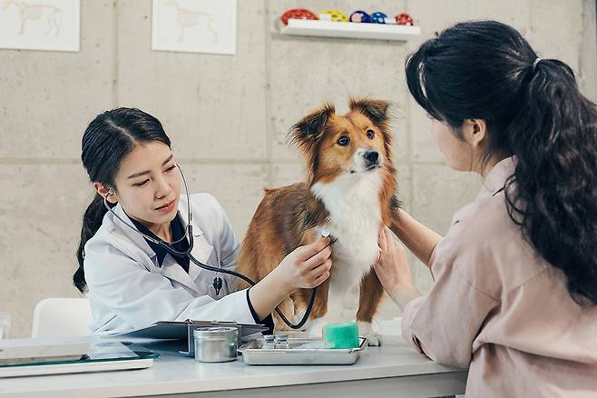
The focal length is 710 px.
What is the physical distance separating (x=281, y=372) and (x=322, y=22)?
2.96 m

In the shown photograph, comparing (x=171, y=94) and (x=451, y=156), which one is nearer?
(x=451, y=156)

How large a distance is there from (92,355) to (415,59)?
33.7 inches

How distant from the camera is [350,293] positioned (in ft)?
5.68

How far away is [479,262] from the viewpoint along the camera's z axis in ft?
3.96

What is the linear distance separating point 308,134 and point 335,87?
99.0 inches

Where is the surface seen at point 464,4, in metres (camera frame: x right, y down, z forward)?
(1.03, -1.20, 4.38)

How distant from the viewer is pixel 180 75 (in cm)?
387

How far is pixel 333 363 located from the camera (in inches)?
53.1

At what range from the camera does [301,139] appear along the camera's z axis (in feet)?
5.58

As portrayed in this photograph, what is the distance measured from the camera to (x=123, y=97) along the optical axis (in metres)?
3.79

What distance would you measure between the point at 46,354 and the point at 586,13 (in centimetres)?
429

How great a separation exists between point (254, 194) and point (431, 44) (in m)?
2.68

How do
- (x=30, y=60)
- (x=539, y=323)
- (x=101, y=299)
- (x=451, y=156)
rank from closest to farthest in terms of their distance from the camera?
(x=539, y=323) → (x=451, y=156) → (x=101, y=299) → (x=30, y=60)

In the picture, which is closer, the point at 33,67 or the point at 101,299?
the point at 101,299

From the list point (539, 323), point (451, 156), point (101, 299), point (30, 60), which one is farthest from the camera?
point (30, 60)

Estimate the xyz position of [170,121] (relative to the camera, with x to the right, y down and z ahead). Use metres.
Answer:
(-0.70, -0.42, 3.86)

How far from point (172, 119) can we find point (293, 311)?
2313mm

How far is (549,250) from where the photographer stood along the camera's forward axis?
1.18 m

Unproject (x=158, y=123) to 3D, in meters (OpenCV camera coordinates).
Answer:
(-0.38, -0.20, 1.91)

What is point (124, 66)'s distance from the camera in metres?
3.79

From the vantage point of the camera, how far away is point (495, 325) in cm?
121

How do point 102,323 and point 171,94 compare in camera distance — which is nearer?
point 102,323
